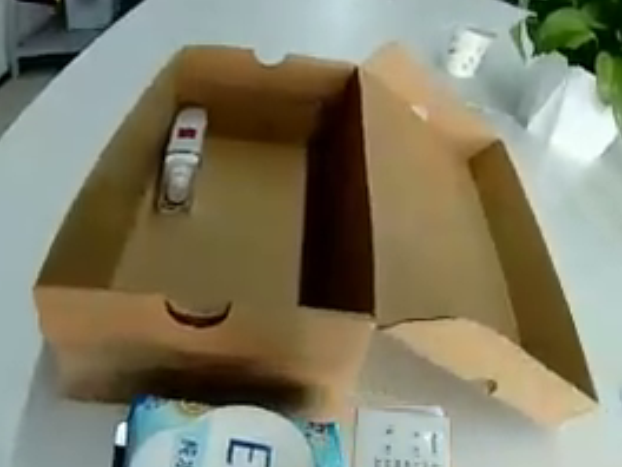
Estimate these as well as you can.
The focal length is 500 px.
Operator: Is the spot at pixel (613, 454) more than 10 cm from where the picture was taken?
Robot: yep
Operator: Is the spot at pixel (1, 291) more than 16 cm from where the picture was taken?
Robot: yep
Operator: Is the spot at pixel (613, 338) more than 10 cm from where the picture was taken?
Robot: yep
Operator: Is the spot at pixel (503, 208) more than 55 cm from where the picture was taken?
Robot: nope
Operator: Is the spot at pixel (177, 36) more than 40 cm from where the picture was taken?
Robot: yep
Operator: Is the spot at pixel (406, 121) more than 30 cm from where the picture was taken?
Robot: yep
